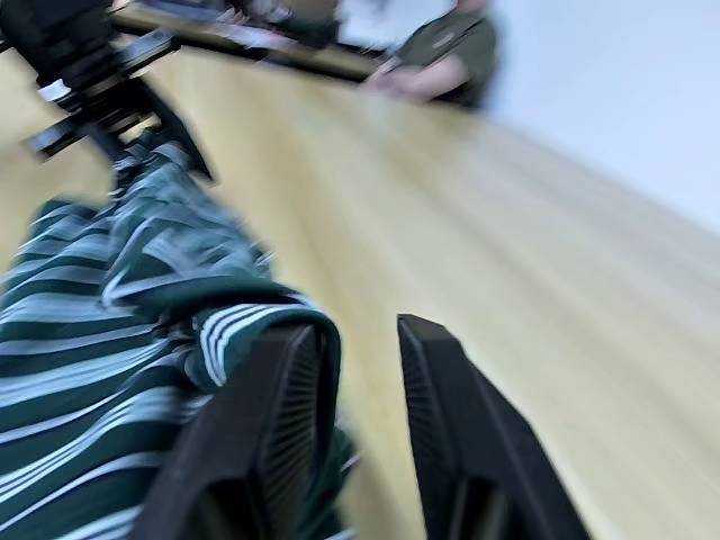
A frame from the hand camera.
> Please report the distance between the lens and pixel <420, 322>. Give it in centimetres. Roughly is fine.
Estimated at 9 centimetres.
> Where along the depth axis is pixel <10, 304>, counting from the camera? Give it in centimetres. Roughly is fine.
Close to 16 centimetres.
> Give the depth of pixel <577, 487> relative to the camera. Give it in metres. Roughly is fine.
It's about 0.18 metres away.
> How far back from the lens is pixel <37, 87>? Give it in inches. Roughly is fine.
Depth: 8 inches.
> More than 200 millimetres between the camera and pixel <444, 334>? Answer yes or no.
No
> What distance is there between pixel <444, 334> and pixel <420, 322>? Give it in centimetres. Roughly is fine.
Close to 1 centimetre.
